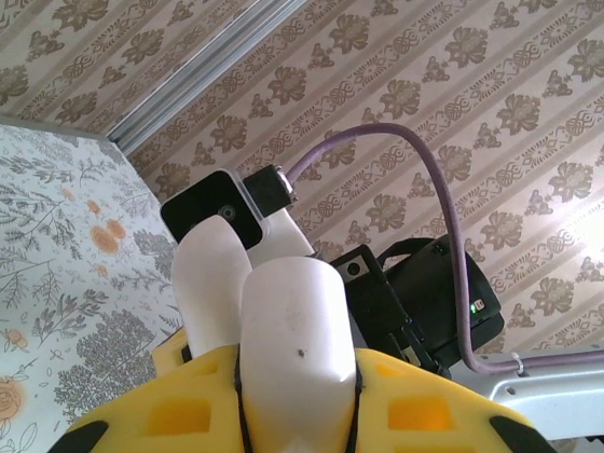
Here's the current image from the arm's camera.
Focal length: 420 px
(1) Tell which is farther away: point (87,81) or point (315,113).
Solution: point (315,113)
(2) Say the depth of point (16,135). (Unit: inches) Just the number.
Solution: 18.5
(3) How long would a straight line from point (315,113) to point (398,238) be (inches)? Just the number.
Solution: 10.2
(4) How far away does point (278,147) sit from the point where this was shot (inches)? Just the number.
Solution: 29.1
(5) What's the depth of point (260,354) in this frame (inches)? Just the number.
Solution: 2.9
